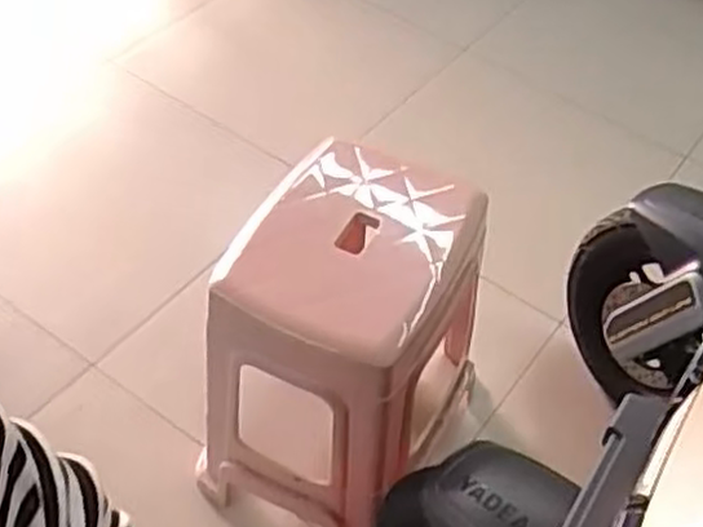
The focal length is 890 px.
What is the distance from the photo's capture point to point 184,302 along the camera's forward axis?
66.25 inches

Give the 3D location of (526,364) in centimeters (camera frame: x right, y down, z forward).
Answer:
(31.1, 18.0, 156.2)

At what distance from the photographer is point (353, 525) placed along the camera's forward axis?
1.233 m

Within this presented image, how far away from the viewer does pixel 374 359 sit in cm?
100.4

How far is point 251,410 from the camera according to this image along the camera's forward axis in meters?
1.150

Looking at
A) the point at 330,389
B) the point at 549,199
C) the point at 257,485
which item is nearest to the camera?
the point at 330,389

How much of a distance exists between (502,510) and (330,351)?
26.0cm

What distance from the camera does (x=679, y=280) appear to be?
126.5 centimetres

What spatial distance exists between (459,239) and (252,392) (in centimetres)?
33.2

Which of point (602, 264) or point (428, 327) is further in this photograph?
point (602, 264)

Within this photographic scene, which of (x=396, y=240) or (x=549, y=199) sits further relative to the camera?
(x=549, y=199)

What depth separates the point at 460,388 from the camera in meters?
1.419

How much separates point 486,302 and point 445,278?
0.506 m

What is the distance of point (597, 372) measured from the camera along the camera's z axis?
1.525m

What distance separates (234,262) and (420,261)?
228 mm

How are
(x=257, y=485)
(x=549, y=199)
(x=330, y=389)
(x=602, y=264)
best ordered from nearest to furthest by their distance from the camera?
(x=330, y=389) < (x=257, y=485) < (x=602, y=264) < (x=549, y=199)

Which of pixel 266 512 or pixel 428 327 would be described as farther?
pixel 266 512

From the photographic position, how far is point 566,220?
2.079 m

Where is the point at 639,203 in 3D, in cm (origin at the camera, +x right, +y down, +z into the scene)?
(44.9, -9.4, 136.9)

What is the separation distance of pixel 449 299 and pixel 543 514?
300mm

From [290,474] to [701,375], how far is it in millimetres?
632

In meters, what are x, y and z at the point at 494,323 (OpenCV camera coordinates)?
(0.258, 0.109, 1.595)

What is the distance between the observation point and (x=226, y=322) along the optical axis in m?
1.055
